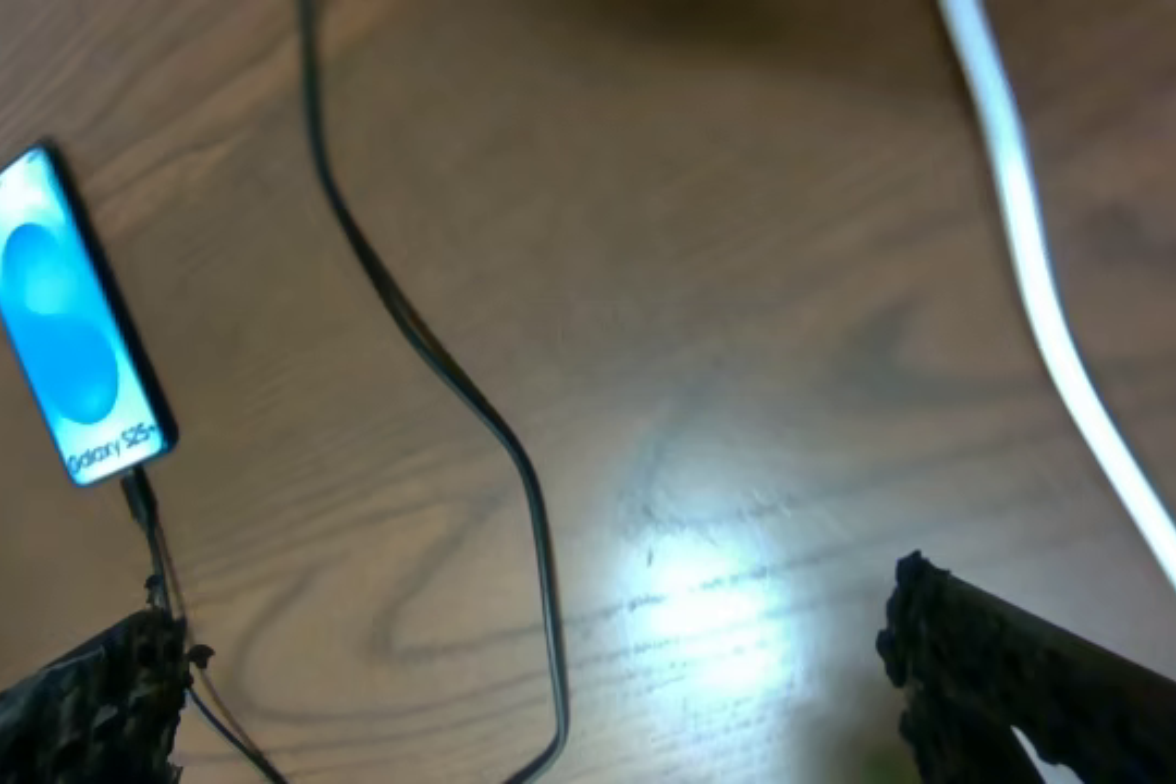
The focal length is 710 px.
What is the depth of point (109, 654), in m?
0.08
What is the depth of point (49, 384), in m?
0.35
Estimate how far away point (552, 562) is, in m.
0.29
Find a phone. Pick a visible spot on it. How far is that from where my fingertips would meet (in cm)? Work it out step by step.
Where the fingertips would meet: at (503, 648), depth ≈ 9.5 cm
Phone: at (29, 238), depth ≈ 33.8 cm
Forward = object depth − fingertip depth = 33.8 − 9.5 = 24.3 cm
Right of the fingertips ≈ -23.0 cm
Down from the fingertips ≈ -10.8 cm
Total distance = √(forward² + right² + down²) = √(24.3² + (-23.0)² + (-10.8)²) = 35.2 cm
